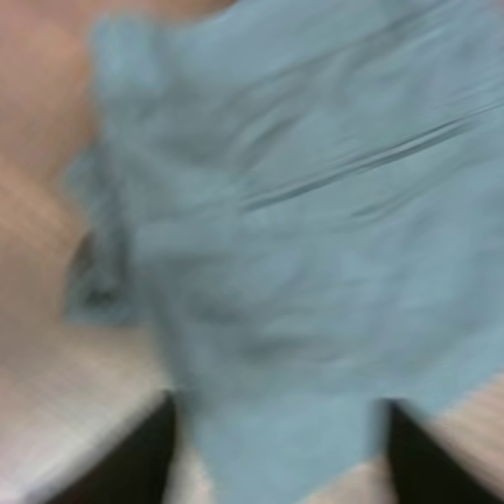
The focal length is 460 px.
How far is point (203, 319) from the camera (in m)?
0.310
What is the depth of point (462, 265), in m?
0.326
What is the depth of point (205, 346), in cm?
31.1
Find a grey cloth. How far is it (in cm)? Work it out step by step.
Location: (345, 184)
Edge pixels: (197, 24), (451, 405)
Apparent size = sqrt((451 - 197)^2 + (405 - 24)^2) = 458 px
Real size ≈ 32.2 cm
Distance from the camera = focal length * real size / apparent size = 460 * 32.2 / 458 = 32.3 cm
